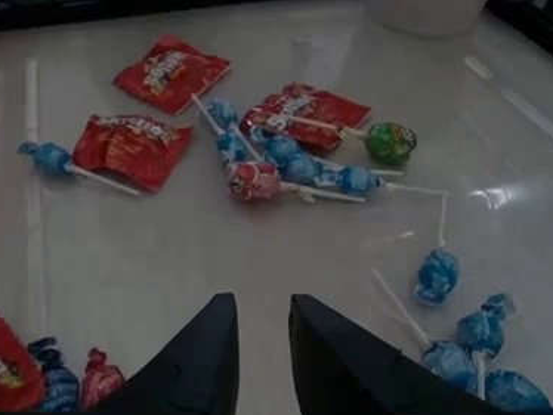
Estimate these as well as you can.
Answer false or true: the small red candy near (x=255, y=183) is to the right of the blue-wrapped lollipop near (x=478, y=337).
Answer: false
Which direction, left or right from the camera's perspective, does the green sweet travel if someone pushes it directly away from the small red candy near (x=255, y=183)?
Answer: right
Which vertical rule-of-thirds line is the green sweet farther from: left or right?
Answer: left
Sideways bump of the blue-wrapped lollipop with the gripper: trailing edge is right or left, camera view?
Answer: left
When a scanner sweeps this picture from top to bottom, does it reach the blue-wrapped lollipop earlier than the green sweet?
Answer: no
